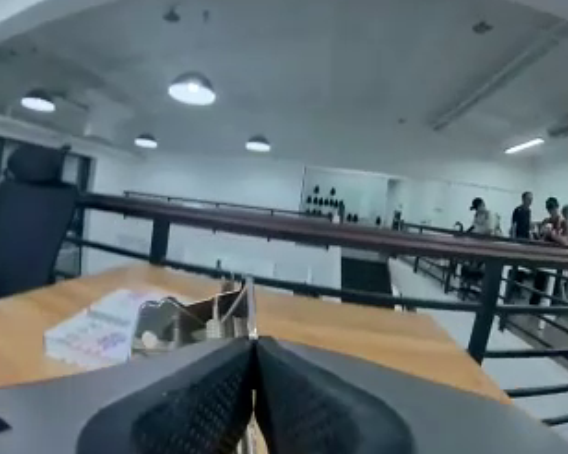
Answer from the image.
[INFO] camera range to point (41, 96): 3.202 m.
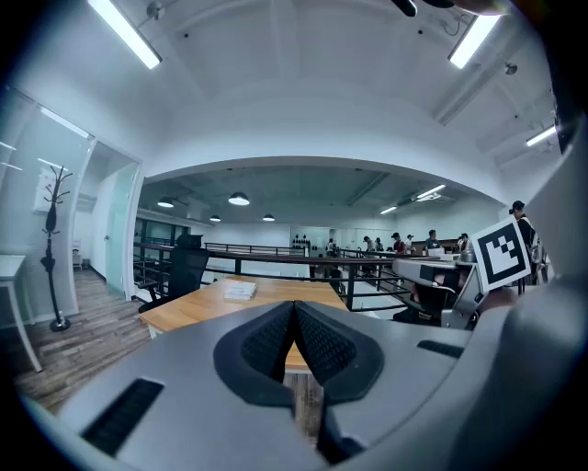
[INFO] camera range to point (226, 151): 1.729 m.
